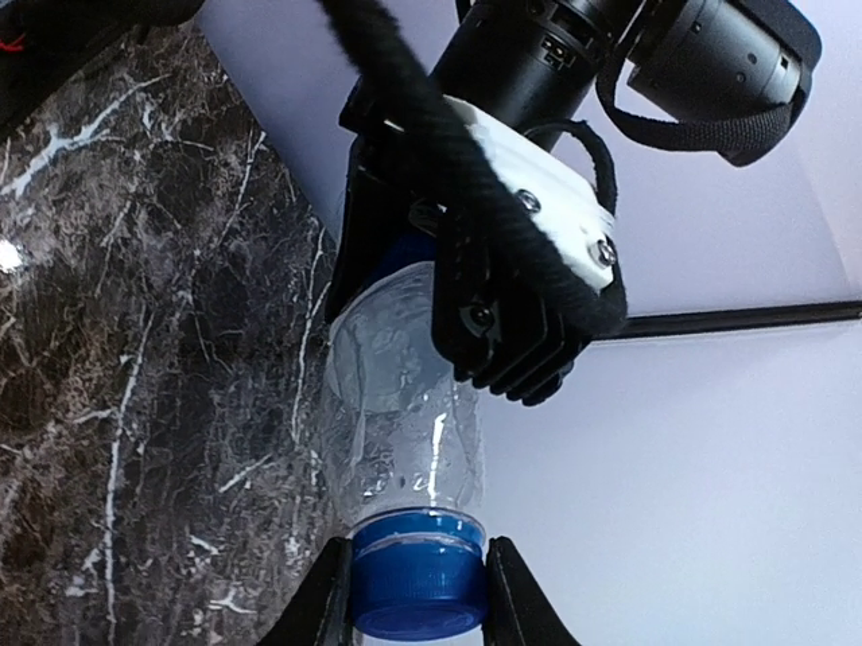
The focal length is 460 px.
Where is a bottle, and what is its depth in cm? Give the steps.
Position in the image: (399, 431)
Opposite edges: (323, 460), (480, 446)
Apparent span = √((480 − 323)² + (460 − 446)²) = 158 px
Physical span ≈ 3.9 cm
Depth = focal length × physical span ÷ apparent span = 460 × 3.9 ÷ 158 = 11.4 cm
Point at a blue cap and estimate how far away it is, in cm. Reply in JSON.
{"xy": [418, 582], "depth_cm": 7.9}
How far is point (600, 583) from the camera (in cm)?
57.6
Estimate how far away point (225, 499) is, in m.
0.39
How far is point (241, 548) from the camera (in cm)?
39.7
